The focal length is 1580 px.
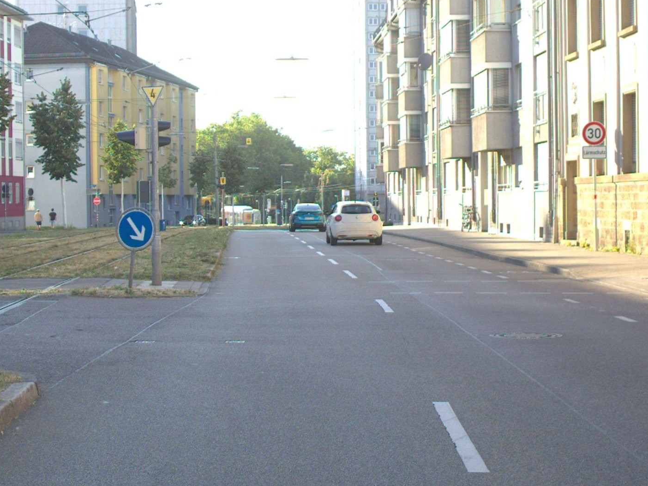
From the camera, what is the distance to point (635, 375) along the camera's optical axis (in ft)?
44.7

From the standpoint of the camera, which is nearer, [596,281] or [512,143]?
[596,281]

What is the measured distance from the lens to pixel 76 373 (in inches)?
523

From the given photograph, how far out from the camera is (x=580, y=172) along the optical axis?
148 feet

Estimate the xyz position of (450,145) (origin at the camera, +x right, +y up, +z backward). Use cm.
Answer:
(611, 467, -7673)

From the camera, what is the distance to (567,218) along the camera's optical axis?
46004 mm

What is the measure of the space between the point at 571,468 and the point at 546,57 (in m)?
41.5

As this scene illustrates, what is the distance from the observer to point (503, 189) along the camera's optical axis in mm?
59059

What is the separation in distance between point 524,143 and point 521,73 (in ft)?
7.75

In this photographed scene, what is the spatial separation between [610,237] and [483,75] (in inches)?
909

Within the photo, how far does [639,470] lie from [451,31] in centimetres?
6813

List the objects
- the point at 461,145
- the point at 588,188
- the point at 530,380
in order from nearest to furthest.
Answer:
the point at 530,380
the point at 588,188
the point at 461,145

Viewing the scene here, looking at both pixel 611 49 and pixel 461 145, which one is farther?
pixel 461 145

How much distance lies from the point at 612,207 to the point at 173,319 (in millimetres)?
22992

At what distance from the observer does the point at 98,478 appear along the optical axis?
27.8ft

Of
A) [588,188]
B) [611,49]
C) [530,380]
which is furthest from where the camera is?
[588,188]

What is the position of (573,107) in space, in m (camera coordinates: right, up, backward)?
(7.15, 3.88, -45.66)

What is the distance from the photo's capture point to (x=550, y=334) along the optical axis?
17.6m

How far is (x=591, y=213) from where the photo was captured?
4512 centimetres

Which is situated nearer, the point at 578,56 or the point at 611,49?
the point at 611,49

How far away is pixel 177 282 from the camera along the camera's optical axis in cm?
2826

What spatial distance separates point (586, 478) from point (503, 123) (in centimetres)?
4540

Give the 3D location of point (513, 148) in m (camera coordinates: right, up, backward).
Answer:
(6.79, 3.35, -56.89)
